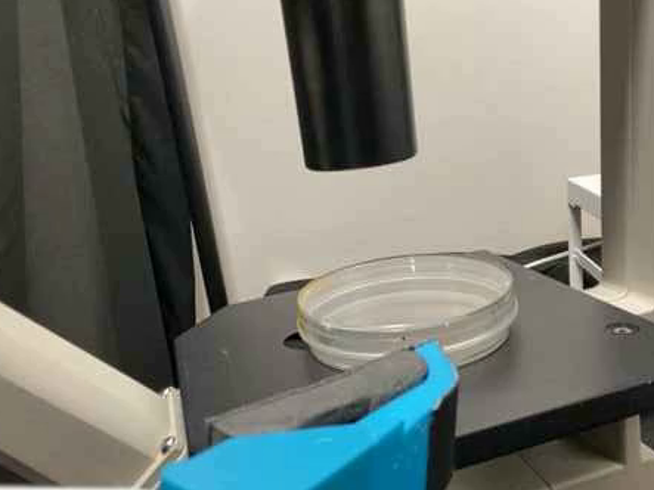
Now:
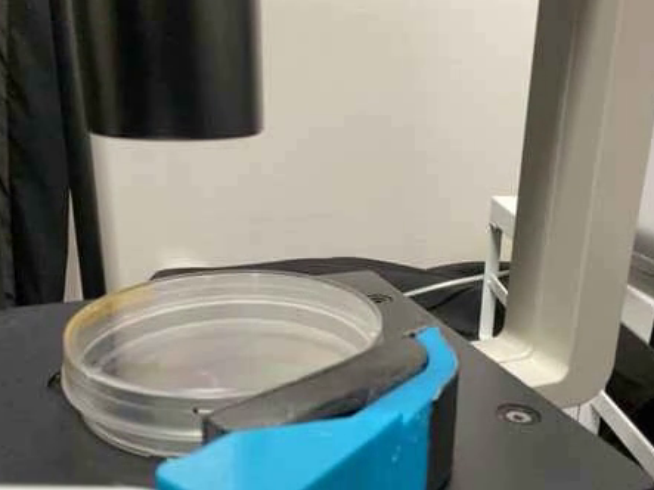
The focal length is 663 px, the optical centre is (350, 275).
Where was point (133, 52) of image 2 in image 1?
[340, 116]
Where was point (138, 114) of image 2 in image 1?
[340, 151]
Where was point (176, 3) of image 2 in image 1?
[364, 84]
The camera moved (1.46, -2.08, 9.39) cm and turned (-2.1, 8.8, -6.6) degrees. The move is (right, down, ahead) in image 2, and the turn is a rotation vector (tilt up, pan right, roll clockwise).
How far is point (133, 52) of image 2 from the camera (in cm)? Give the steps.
Same point in image 1: (340, 116)
Lens distortion: small
With the camera's turn undone = (340, 116) rotated by (2.1, -8.8, 6.6) degrees = (257, 82)
Disparity in x = 257 − 133 = 124 px
Pixels from centre = 257 − 350 = -93 px
Depth = (focal length × move right − pixels from centre × move ahead) / disparity = (663 × 1.46 − (-93) × 9.39) / 124 = (967.98 − (-873.27)) / 124 = 1841.25 / 124 = 14.8 cm
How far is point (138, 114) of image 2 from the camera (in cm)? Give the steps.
Same point in image 1: (340, 151)
Lens distortion: small
With the camera's turn undone = (340, 151) rotated by (2.1, -8.8, 6.6) degrees = (253, 118)
Disparity in x = 253 − 138 = 115 px
Pixels from centre = 253 − 350 = -97 px
Depth = (focal length × move right − pixels from centre × move ahead) / disparity = (663 × 1.46 − (-97) × 9.39) / 115 = (967.98 − (-910.83)) / 115 = 1878.81 / 115 = 16.3 cm
